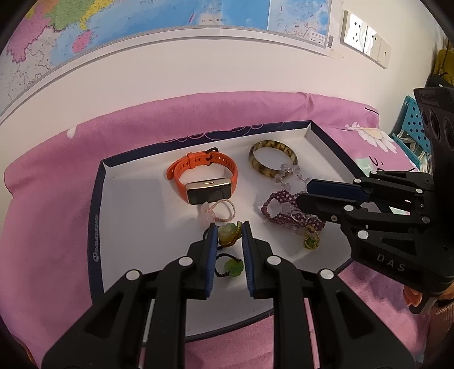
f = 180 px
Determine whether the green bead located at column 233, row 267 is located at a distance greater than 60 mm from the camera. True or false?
True.
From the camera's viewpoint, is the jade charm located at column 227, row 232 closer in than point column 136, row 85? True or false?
True.
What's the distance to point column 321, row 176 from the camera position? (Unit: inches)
It's 8.1 in away.
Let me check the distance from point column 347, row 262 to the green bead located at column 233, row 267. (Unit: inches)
About 3.7 in apart.
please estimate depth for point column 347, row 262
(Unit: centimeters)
The depth is 10.8 cm.
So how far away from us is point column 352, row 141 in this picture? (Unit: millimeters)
Point column 352, row 141 sits about 272 mm away.
